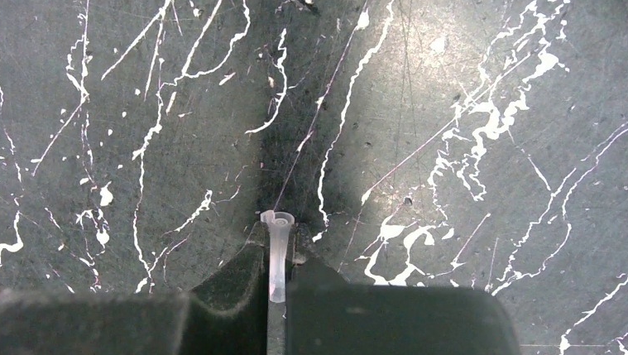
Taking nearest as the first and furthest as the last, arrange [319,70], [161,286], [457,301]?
1. [457,301]
2. [319,70]
3. [161,286]

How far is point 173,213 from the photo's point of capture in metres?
0.15

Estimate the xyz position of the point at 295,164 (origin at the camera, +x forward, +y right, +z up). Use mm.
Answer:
(143, -7, 5)

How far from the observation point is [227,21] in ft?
0.41

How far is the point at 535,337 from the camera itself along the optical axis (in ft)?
0.56

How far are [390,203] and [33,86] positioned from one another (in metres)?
0.15

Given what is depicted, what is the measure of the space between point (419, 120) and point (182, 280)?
0.13 m

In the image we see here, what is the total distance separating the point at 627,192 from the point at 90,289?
24.2 centimetres

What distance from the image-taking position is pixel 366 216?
15.1 cm

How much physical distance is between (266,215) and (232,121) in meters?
0.04

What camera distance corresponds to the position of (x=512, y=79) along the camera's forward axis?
0.418ft

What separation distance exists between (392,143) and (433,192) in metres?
0.03

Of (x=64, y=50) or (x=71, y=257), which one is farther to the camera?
(x=71, y=257)

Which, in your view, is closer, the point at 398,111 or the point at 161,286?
the point at 398,111

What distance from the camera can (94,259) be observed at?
0.548ft

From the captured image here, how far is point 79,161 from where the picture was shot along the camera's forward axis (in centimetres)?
14.7

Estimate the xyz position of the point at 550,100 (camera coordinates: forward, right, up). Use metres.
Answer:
(0.129, 0.083, 0.027)

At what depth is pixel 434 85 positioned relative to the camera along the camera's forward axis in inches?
5.10

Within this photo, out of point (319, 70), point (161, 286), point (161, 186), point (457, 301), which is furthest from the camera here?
point (161, 286)

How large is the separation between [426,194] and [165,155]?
0.351 feet

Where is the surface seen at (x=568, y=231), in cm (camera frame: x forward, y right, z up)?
(14.9, 10.4, -2.2)

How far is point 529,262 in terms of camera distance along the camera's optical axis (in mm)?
156
